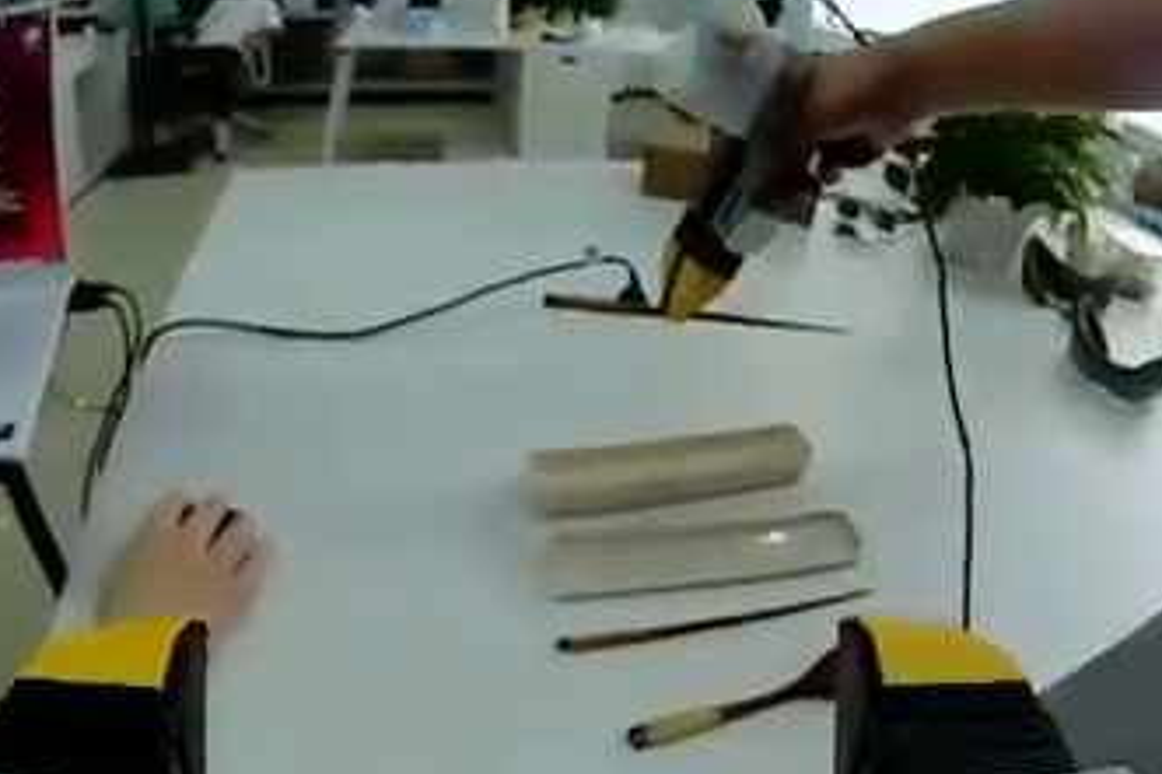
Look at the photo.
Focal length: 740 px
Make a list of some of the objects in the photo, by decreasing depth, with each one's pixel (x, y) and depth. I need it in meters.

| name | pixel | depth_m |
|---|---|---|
| green potted plant | [985, 180] | 0.992 |
| beige rectangular case | [722, 464] | 0.571 |
| wooden spoon | [817, 681] | 0.391 |

